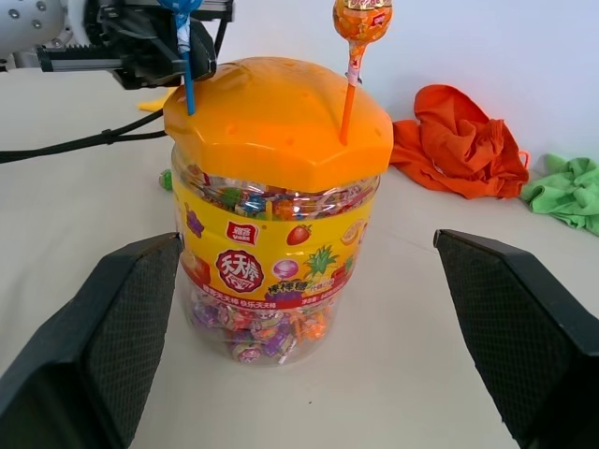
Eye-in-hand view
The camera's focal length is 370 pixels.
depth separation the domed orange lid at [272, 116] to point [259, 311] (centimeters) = 6.2
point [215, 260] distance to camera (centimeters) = 23.3
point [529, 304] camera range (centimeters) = 6.4
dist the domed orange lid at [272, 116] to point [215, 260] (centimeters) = 9.7
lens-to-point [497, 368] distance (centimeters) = 7.3
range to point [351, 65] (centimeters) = 17.5
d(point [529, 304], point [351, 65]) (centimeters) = 14.3
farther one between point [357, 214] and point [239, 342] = point [239, 342]
